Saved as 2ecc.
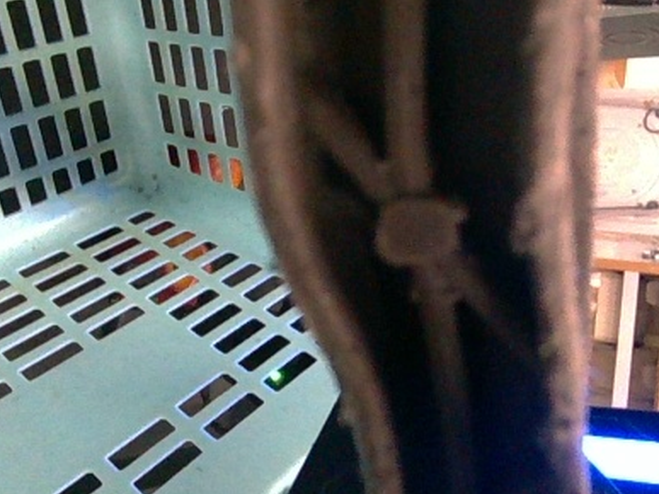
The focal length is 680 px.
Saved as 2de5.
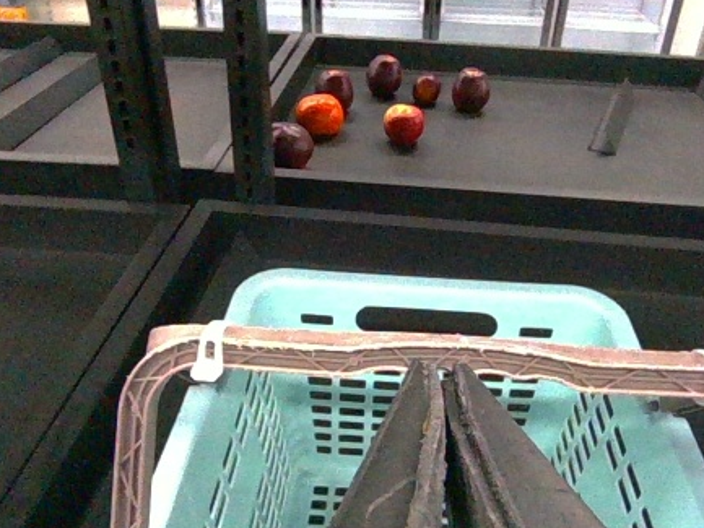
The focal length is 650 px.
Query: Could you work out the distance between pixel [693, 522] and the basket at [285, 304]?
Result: about 29.4 centimetres
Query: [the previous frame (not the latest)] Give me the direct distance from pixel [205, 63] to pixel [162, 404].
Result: about 15.0 centimetres
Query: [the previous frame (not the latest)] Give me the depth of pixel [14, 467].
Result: about 23.6 centimetres
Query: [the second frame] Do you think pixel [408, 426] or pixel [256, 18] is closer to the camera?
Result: pixel [408, 426]
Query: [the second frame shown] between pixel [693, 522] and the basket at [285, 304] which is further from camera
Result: the basket at [285, 304]
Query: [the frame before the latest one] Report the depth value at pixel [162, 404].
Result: about 25.7 centimetres
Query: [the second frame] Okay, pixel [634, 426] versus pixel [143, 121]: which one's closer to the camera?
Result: pixel [634, 426]
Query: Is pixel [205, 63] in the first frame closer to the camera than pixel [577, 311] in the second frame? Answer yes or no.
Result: yes
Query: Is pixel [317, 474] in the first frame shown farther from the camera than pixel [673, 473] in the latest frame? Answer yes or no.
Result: no
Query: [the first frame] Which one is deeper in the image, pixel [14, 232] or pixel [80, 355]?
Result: pixel [14, 232]
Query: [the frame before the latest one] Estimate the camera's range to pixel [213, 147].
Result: about 33.1 centimetres
